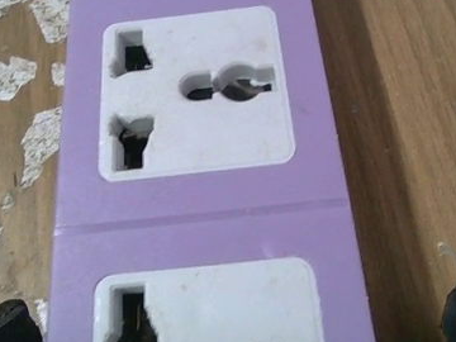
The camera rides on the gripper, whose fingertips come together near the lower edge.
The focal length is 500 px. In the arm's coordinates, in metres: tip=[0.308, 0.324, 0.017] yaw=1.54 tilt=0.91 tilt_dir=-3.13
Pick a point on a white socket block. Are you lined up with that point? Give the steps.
White socket block: pixel (219, 313)
Going straight down, the gripper lands at: (242, 326)
Offset right in the image ≈ -0.002 m
Offset up in the image ≈ 0.000 m
Image right, in the arm's axes = (cos(yaw), sin(yaw)) = (cos(1.54), sin(1.54)) = (0.031, 1.000)
Image up, in the arm's axes = (-sin(yaw), cos(yaw)) = (-1.000, 0.031)
Move = offset right × image right + offset up × image up = -0.002 × (0.031, 1.000) + 0.000 × (-1.000, 0.031) = (0.000, -0.002) m
New position = tip + move = (0.308, 0.324) + (0.000, -0.002) = (0.308, 0.322) m
Distance to move = √(0.000² + (-0.002)²) = 0.002 m
Lined up (within 0.02 m)? 0.002 < 0.02, so yes
